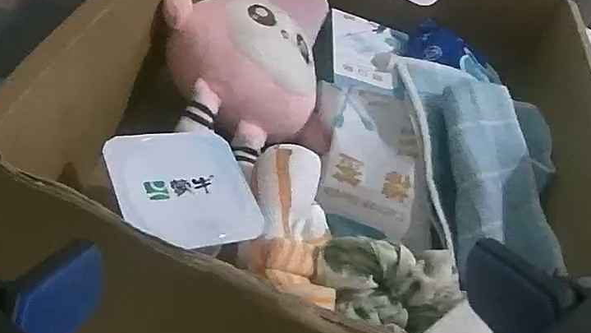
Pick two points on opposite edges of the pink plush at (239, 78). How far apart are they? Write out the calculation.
Physical size ≈ 7.9 cm
Endpoints: (175, 84), (315, 73)
Size in the image = √((315 − 175)² + (84 − 73)²) = 140 px
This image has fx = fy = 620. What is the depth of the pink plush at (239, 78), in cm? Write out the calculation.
Depth = focal length × physical size / size in the image = 620 × 7.9 / 140 = 35.0 cm
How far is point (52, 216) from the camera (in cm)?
18.1
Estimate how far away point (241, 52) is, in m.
0.322
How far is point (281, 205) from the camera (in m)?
0.286
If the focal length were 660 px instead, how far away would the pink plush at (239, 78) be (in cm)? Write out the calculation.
Depth = focal length × physical size / size in the image = 660 × 7.9 / 140 = 37.2 cm
